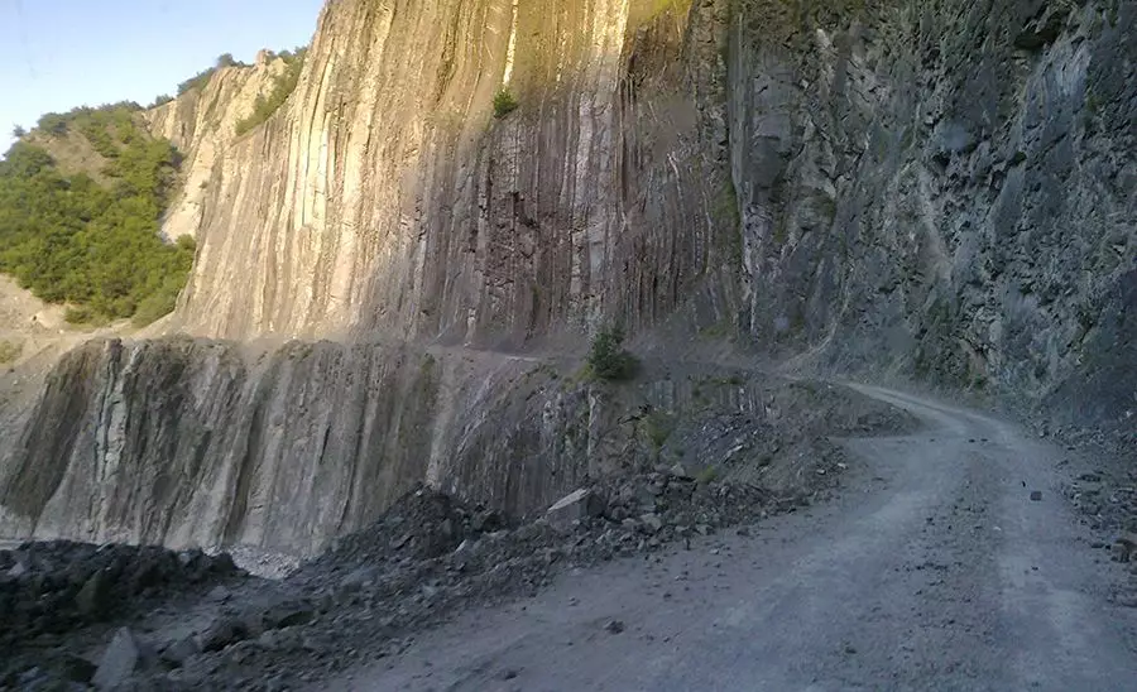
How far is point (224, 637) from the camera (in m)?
6.223
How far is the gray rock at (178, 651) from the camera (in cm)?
593.0
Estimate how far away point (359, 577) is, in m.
7.883
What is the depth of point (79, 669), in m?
5.785
